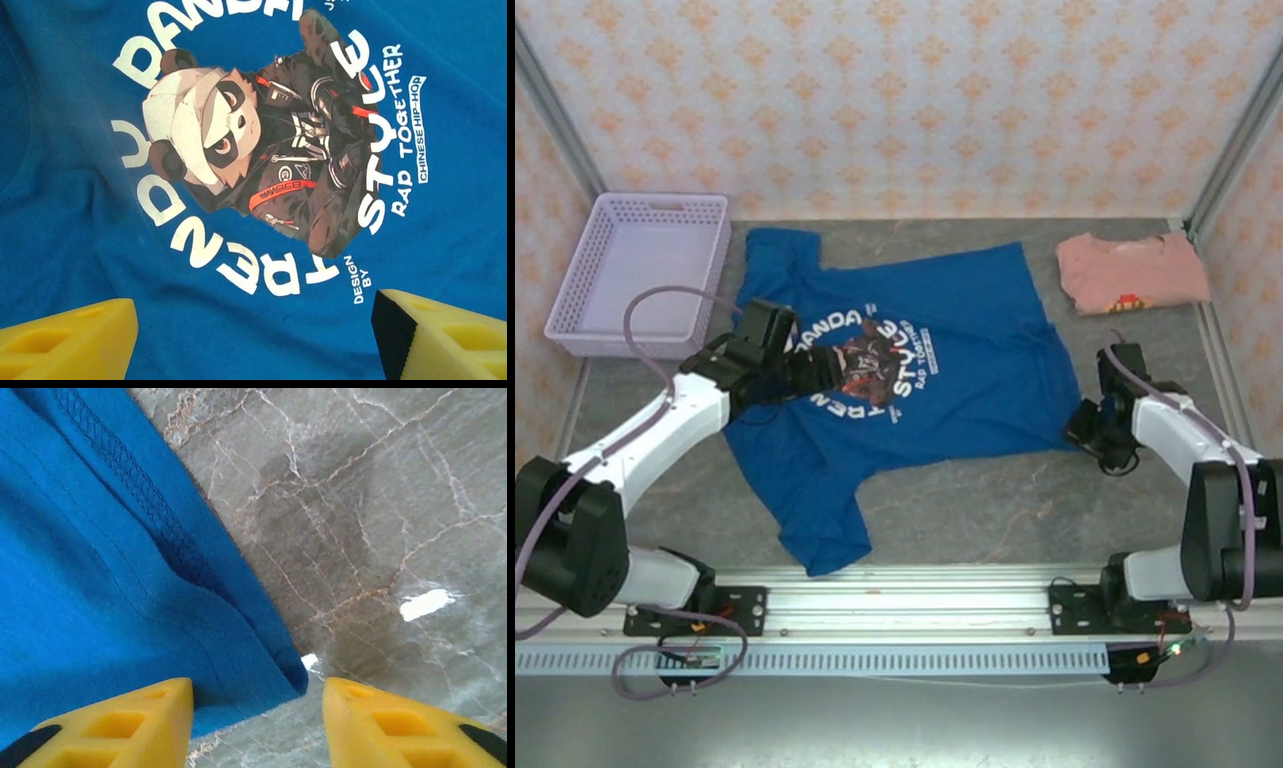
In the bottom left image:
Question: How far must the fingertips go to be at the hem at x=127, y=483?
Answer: approx. 7.4cm

